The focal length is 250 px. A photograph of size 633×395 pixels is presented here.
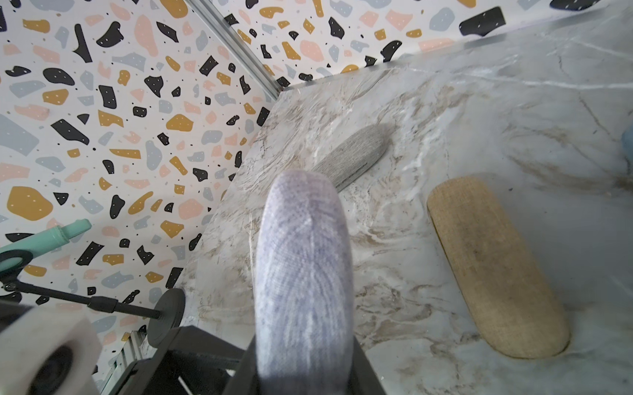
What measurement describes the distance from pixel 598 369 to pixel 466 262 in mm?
99

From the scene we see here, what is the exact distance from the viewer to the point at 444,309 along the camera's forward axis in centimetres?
25.2

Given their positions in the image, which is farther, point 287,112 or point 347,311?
point 287,112

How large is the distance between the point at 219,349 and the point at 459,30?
521 millimetres

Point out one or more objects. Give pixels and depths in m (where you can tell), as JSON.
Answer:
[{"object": "grey case", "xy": [354, 155], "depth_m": 0.377}, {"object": "lilac case", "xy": [302, 274]}, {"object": "tan case", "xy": [492, 265], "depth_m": 0.217}]

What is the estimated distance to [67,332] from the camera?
0.092 metres

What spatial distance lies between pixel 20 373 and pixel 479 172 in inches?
14.48

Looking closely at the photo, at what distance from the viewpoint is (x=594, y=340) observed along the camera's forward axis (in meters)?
0.191

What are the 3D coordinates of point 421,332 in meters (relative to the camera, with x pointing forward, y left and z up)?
(0.253, -0.105, -0.127)

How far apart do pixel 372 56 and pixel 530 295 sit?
1.580 feet

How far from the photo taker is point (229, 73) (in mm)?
674

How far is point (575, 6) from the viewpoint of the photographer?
338mm

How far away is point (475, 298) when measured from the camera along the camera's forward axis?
21.7 centimetres

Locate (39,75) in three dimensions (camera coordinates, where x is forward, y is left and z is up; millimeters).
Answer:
(438, 515, 212)

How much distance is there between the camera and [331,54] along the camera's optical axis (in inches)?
22.54

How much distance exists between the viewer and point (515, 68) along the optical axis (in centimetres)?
33.3

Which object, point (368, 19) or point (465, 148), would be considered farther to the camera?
point (368, 19)

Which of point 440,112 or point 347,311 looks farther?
point 440,112
